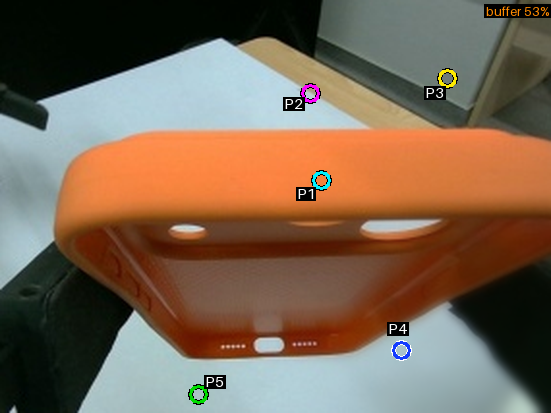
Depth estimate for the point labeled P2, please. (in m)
0.569 meters
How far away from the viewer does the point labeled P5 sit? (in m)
0.293 meters
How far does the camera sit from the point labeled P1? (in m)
0.049 meters
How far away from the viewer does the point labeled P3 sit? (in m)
1.519 meters
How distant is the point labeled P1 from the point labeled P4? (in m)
0.308 meters
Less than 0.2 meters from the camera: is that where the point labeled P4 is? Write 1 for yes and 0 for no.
0
